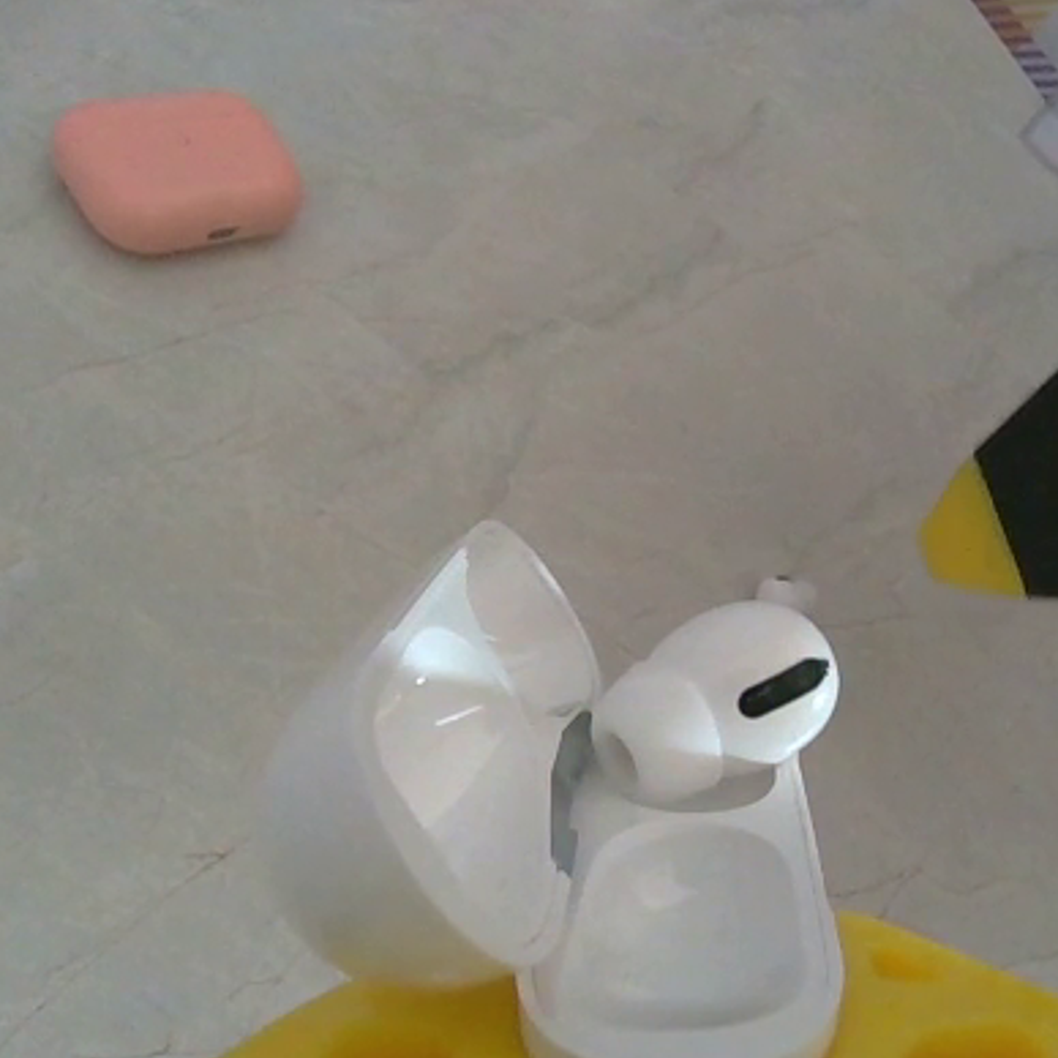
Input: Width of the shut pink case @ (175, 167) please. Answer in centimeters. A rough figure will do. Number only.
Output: 6
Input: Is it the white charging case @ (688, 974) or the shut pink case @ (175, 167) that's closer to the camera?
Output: white charging case
